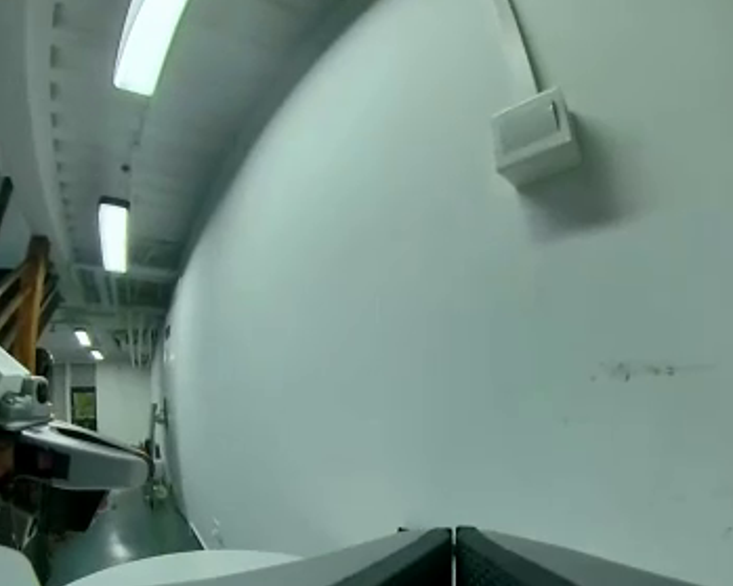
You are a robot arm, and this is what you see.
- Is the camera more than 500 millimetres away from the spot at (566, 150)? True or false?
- false
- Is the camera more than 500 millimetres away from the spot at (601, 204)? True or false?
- false
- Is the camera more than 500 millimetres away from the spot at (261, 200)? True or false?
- true
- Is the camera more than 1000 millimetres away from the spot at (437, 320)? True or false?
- false
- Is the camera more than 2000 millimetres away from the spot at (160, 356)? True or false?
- true
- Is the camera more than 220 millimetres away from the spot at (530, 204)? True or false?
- true
